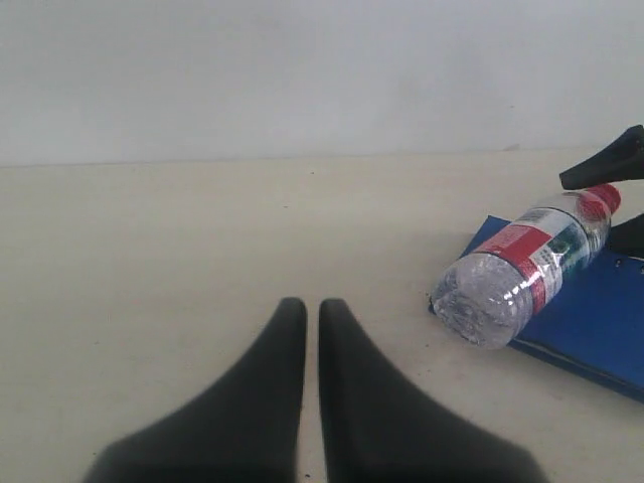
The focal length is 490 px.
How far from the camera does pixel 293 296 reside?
1.432 feet

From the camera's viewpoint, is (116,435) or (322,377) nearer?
(322,377)

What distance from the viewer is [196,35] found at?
1.984ft

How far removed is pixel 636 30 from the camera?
0.655m

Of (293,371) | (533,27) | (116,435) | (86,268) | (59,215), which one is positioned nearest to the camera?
(293,371)

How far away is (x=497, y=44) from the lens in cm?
65.0

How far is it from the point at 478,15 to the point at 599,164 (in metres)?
0.321

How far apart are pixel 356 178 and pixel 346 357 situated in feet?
1.862

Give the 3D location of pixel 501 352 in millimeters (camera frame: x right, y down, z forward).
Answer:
(139, 103, 383)

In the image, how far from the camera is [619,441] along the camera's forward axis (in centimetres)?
31.9

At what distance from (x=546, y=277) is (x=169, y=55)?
0.500 m

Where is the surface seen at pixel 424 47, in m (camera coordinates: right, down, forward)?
(0.135, -0.223, 0.648)

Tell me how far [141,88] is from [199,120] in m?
0.079

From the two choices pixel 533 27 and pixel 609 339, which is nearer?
pixel 609 339

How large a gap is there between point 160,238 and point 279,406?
47.0 centimetres

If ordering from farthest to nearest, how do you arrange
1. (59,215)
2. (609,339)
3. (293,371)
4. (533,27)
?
(533,27)
(59,215)
(609,339)
(293,371)

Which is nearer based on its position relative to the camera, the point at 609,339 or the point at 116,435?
the point at 116,435

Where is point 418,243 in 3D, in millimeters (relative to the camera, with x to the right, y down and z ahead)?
(102, 25, 516)

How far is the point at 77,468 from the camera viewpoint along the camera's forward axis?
29.6 cm

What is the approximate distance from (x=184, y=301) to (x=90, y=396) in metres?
0.109

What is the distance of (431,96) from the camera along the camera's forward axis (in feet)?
2.237

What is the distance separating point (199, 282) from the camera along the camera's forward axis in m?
0.450

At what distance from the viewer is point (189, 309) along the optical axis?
41.9 cm
